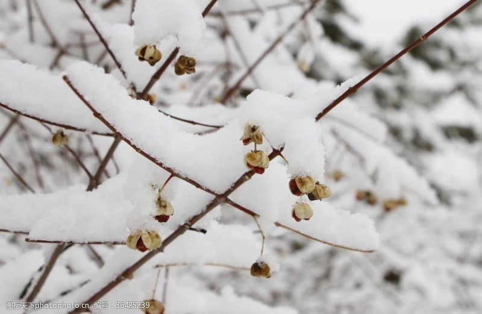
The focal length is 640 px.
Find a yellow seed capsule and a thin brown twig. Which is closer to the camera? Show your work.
Yellow seed capsule: pixel (143, 240), depth ≈ 19.3 cm
Thin brown twig: pixel (172, 237), depth ≈ 21.4 cm
Depths: 19.3 < 21.4
Closer: yellow seed capsule
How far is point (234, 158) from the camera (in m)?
0.209
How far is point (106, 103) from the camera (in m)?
0.187
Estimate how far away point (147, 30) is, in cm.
20.3
